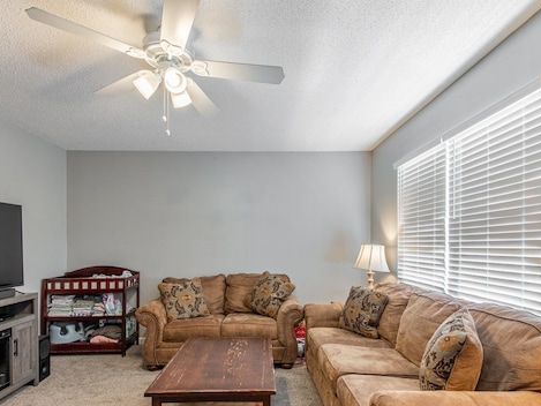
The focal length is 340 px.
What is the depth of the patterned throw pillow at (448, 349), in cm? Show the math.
Endpoints: (462, 307), (462, 390)
Actual span ~ 38.1 cm
Apparent span = 390 - 307 = 83 px
Distance from the camera = focal length * actual span / apparent span = 340 * 38.1 / 83 = 156.1 cm
